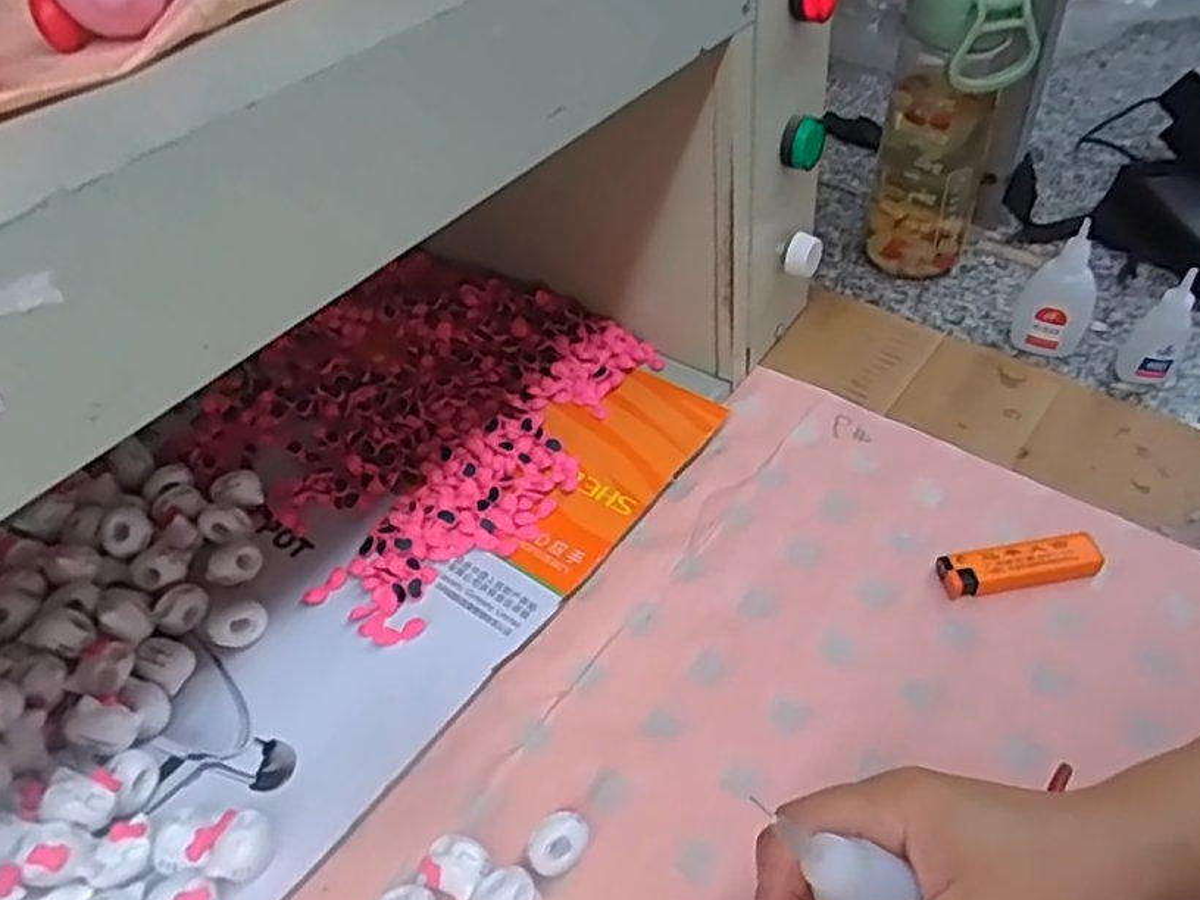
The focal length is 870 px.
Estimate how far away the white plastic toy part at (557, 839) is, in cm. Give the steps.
Opposite edges: (581, 816), (534, 872)
Real size ≈ 3.0 cm
Apparent size = √((581 − 534)² + (872 − 816)²) = 73 px
Depth = focal length × real size ÷ apparent size = 870 × 3.0 ÷ 73 = 35.8 cm
